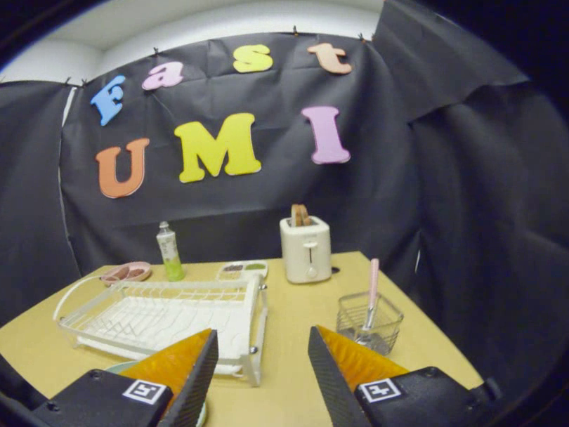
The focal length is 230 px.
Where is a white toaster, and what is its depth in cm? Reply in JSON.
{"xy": [303, 239], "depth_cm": 56.5}
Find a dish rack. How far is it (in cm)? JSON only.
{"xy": [141, 315], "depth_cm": 47.1}
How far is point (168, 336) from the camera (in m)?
0.38
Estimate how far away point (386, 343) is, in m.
0.27
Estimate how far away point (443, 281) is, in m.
0.68
